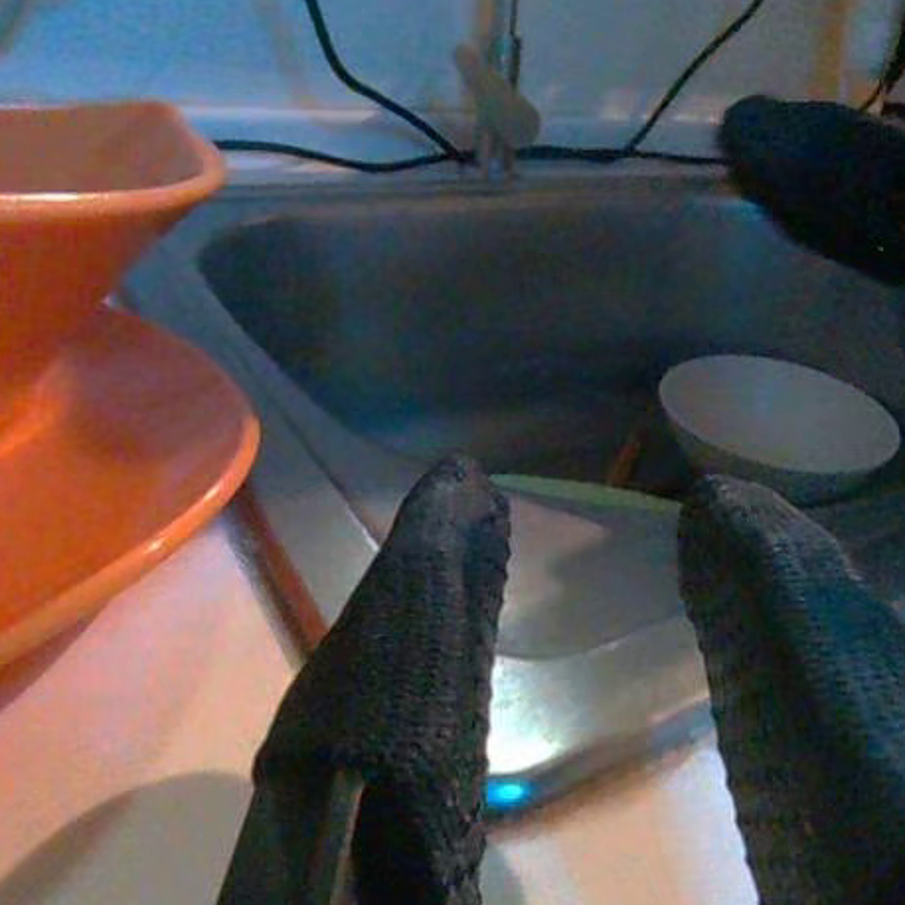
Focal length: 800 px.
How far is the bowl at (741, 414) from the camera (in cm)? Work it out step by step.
True size ≈ 15.7 cm
Endpoints: (661, 386), (883, 463)
Apparent size = sqrt((883 - 661)^2 + (463 - 386)^2) = 235 px
Distance from the camera = focal length * true size / apparent size = 800 * 15.7 / 235 = 53.4 cm
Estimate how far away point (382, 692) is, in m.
0.063
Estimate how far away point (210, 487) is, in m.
0.146
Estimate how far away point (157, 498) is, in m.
0.149
